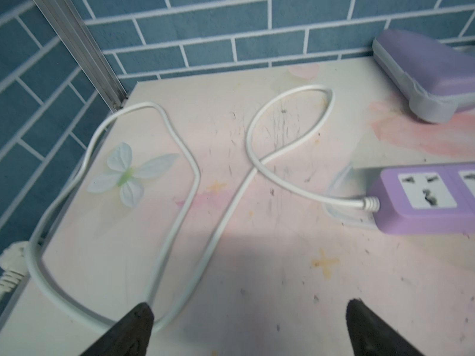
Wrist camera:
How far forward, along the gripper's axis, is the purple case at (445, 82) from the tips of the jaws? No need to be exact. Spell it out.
eighteen centimetres
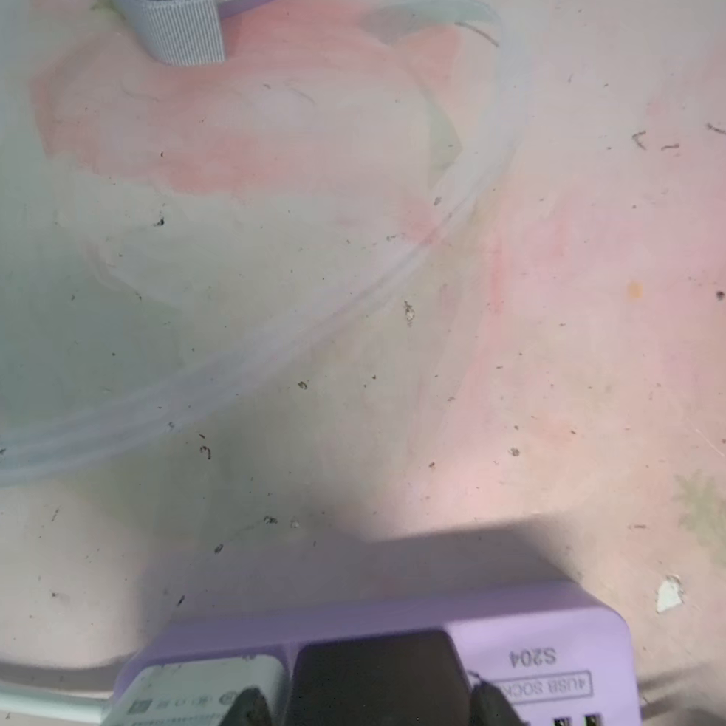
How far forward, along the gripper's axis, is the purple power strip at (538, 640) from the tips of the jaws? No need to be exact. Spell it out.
four centimetres
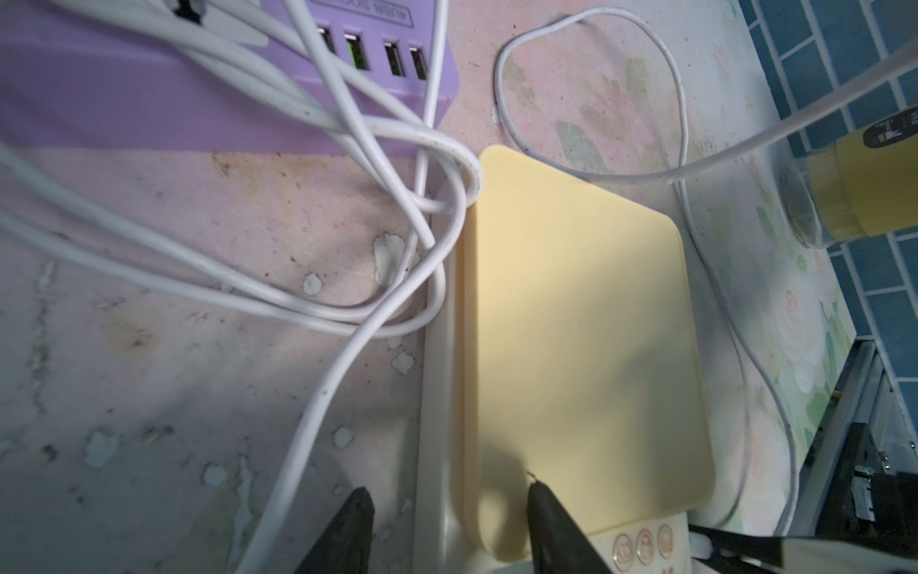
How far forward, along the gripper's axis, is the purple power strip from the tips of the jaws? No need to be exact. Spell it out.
two centimetres
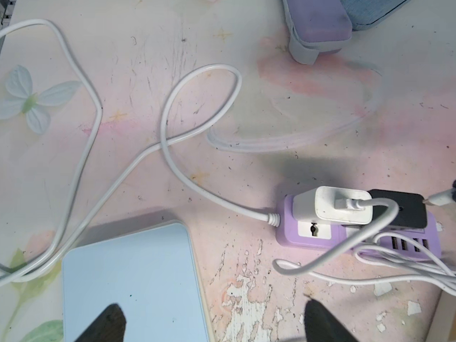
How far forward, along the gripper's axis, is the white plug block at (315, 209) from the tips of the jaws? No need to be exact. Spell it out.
ten centimetres
